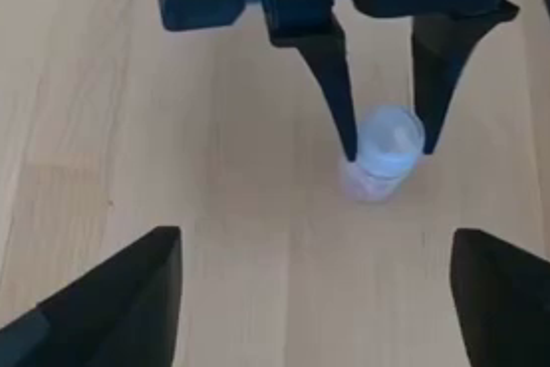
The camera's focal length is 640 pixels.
[INFO] the small bottle near x=392, y=133 measured width: 3 cm
